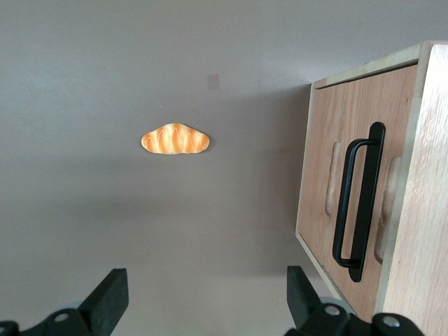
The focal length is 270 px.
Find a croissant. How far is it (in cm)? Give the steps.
Location: (175, 138)
Edge pixels: (141, 138), (208, 138)
Size in pixels = 208 - 141 = 67 px
Physical size ~ 13.6 cm
Depth = focal length * physical size / size in pixels = 270 * 13.6 / 67 = 54.8 cm
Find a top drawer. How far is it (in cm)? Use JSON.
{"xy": [402, 140], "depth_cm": 27.7}
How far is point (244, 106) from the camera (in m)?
0.565
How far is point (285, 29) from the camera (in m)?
0.538
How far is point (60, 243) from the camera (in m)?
0.615
